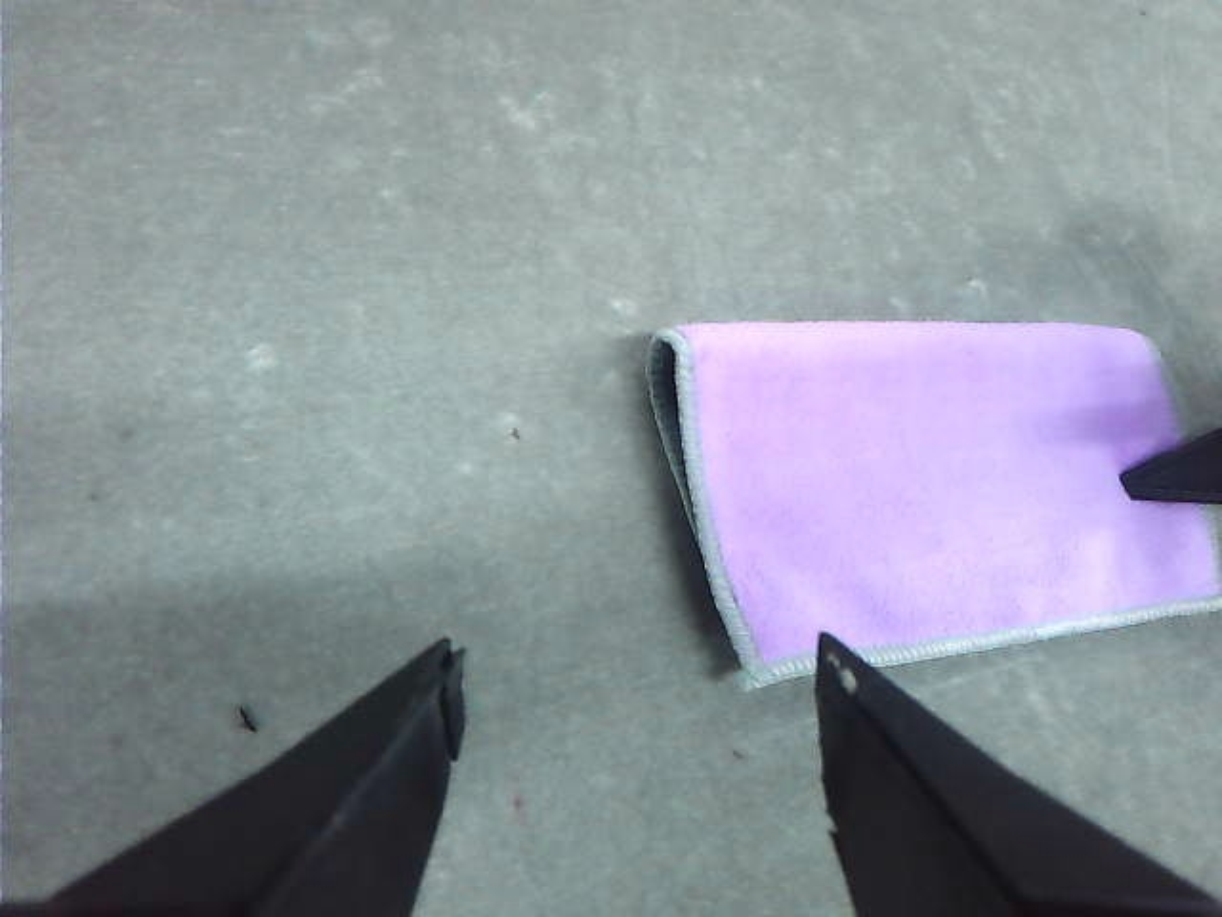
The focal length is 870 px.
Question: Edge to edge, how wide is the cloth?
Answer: approx. 12.5 centimetres

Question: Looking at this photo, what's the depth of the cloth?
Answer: approx. 31.8 centimetres

